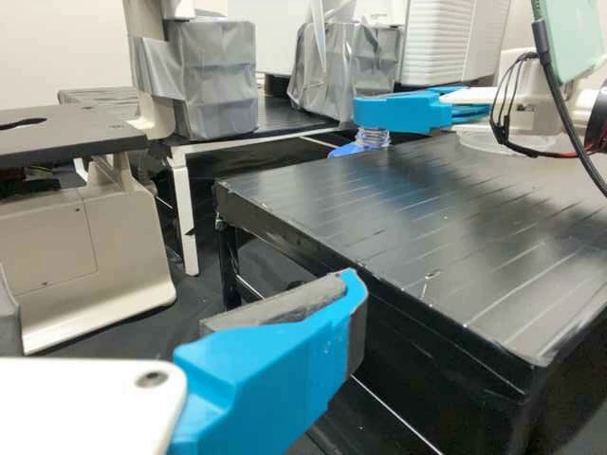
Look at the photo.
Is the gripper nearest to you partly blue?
Yes, it is.
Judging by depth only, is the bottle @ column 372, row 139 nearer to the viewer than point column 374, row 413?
Nope.
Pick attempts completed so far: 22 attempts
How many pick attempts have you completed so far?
I have completed 22 attempts so far.
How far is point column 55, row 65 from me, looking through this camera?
32.6 inches.
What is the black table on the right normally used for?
It is normally used for holding things up on a flat surface.
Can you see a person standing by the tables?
No, nobody is there.
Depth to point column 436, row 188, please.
12.3 inches.
